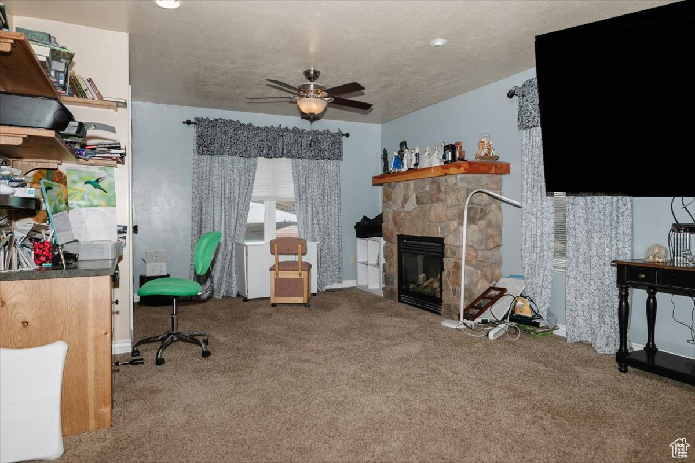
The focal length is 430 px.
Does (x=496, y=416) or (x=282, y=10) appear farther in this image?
(x=282, y=10)

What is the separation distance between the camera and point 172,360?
3.15 m

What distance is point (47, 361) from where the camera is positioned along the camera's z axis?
74.2 inches

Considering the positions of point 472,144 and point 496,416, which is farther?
point 472,144

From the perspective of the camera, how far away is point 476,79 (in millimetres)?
4316

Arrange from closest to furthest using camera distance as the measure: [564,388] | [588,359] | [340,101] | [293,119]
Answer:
[564,388]
[588,359]
[340,101]
[293,119]

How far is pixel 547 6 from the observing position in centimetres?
281

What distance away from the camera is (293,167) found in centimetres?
593

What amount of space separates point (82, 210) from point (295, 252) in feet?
7.92

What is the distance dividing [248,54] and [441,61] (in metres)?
1.69

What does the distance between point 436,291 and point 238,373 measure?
2.51 metres

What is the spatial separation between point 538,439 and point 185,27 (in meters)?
3.43

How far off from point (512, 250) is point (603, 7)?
2.22 meters

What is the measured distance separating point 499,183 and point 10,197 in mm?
3981

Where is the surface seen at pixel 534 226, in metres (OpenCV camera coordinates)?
(1.70, -0.05, 3.89)

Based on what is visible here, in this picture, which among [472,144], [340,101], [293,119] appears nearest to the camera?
[340,101]

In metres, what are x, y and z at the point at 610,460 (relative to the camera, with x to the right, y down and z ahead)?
(1.14, 0.99, 1.86)

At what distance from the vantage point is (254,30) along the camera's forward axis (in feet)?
10.5

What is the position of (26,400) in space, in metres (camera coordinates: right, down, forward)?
(-1.36, 0.72, 1.83)

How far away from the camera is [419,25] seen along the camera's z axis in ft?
10.2

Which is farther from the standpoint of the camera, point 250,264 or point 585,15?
point 250,264

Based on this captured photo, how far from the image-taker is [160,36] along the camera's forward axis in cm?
331

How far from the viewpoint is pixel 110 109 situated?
3248 mm
